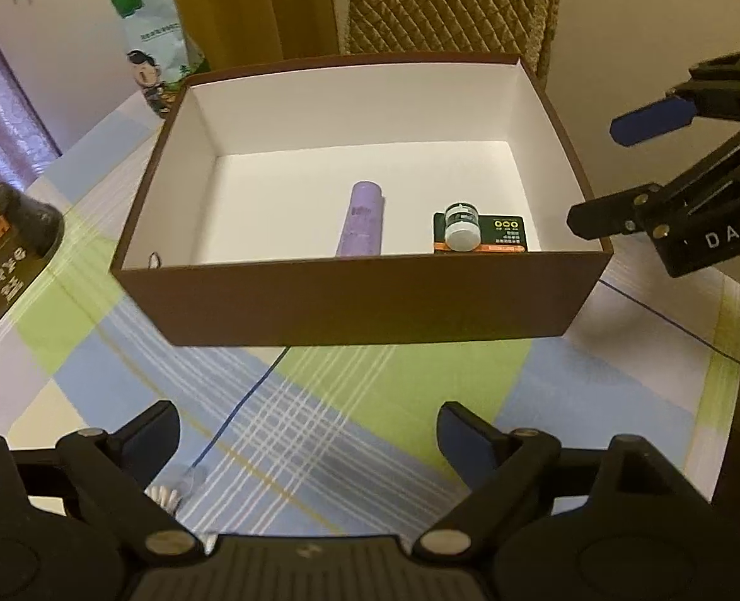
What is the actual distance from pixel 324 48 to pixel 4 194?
83.7 cm

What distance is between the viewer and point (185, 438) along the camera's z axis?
1.137ft

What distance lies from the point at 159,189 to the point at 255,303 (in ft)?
0.471

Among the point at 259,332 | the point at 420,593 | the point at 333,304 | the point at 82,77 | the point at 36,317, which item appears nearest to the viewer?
the point at 420,593

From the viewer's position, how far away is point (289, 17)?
0.848m

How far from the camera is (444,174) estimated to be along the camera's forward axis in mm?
480

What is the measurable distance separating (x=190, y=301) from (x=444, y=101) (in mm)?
325

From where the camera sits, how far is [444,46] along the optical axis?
810mm

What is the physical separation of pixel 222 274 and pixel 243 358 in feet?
0.367

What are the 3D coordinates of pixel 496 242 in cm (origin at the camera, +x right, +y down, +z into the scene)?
(11.9, -5.4, 42.8)

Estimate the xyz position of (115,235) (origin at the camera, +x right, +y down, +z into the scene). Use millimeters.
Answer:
(-279, -72, 462)

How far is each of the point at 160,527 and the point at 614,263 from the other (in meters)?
0.450

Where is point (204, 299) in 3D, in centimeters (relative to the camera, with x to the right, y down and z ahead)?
(-11.7, -0.1, 31.9)

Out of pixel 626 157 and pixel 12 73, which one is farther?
pixel 12 73

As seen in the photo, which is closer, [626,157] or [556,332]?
[556,332]

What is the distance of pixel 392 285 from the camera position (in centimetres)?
30.6

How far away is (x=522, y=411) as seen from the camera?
0.349 meters

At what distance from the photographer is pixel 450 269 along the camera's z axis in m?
0.291

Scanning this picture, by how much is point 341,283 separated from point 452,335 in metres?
0.115

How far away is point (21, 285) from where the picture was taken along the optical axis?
42.2 cm

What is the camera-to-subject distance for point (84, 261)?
0.444 m

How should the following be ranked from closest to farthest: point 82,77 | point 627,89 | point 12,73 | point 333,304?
1. point 333,304
2. point 627,89
3. point 82,77
4. point 12,73

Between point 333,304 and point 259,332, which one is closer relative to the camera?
point 333,304
